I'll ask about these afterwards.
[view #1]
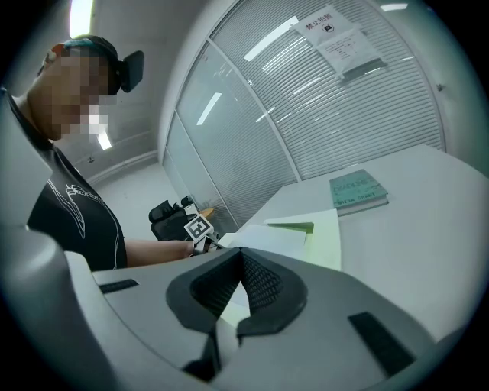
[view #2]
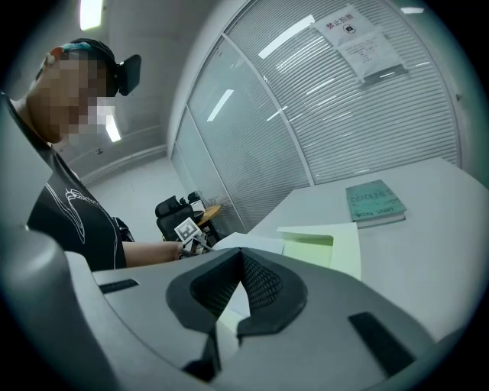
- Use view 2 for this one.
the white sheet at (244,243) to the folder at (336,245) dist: 36.6 cm.
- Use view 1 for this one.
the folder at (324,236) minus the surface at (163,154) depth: -226.1 cm.
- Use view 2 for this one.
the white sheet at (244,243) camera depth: 48.8 cm.
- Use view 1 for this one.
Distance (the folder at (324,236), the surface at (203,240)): 28.9 cm.
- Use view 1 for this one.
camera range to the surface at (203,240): 28.7 cm.
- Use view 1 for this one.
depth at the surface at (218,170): 136.9 cm.
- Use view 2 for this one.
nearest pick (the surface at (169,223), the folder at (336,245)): The folder at (336,245).
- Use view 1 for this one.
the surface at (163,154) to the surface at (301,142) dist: 306.6 cm.
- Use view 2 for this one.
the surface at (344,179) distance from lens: 56.2 cm.
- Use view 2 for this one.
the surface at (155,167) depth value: 287.1 cm.
